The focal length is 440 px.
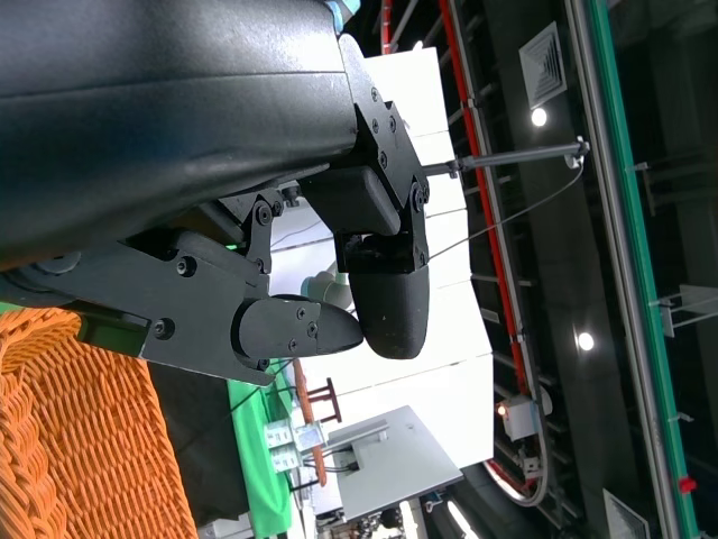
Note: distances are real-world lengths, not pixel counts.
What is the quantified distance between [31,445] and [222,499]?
63.4 centimetres

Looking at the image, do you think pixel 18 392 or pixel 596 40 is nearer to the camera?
pixel 18 392

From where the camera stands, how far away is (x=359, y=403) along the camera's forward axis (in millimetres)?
2189

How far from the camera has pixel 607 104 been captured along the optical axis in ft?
7.894

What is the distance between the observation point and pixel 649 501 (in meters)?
3.182

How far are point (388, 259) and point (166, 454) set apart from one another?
315mm

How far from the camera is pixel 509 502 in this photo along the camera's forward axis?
468.2 centimetres

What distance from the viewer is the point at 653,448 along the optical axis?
2.704 metres

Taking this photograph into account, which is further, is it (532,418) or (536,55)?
(532,418)

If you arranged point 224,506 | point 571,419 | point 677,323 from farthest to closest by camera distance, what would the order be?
point 571,419, point 677,323, point 224,506

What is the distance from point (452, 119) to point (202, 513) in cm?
390.1

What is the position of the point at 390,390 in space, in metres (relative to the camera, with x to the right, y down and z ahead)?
(0.125, 0.609, 2.239)

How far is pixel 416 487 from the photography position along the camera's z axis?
123.7cm

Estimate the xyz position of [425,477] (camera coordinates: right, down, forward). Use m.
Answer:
(0.172, 0.601, 1.269)

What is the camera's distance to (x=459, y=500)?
4.673 meters

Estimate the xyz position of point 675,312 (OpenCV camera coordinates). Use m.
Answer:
(1.866, 0.254, 2.616)

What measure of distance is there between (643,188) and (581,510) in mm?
3117

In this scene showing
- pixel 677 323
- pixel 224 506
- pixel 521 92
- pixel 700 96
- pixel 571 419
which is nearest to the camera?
pixel 224 506

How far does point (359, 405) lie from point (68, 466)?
6.383 ft

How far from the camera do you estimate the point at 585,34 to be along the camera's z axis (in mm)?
2353

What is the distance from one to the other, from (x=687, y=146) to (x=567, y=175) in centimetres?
74.9

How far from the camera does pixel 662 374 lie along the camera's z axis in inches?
100.69
